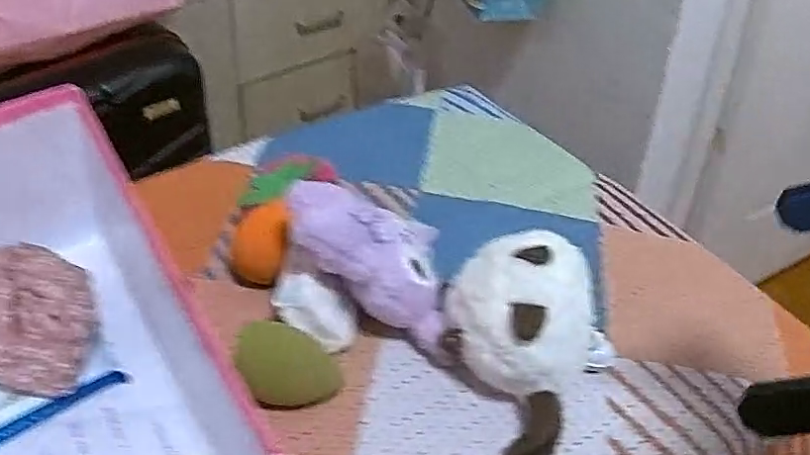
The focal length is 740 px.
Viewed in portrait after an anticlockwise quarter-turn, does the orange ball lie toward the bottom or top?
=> Bottom.
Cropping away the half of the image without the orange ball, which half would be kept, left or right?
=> Left.
